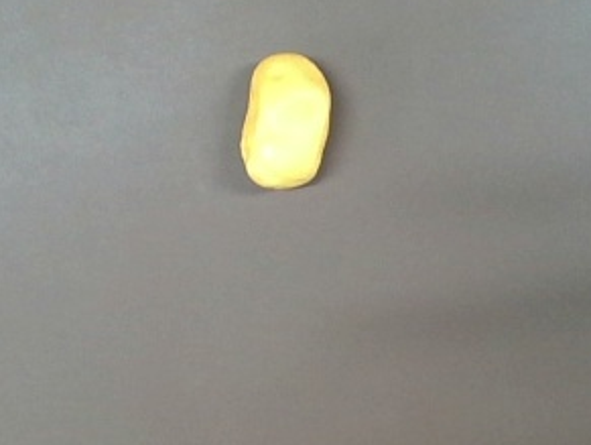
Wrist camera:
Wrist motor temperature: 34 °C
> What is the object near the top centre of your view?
A yellow, potato-like object
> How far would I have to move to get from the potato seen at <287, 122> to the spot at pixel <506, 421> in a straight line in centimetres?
28.9
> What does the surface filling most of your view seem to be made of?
It seems to be a smooth, plain grey material, though exactly what it is made of isn't clear.
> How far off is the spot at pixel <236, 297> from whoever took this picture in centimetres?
60.0
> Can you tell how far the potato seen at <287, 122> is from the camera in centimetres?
53.2
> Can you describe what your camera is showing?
A single yellow, rounded, oblong object that looks like a potato lies on a plain grey surface.
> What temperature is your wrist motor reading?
My wrist motor is reading 34 °C.
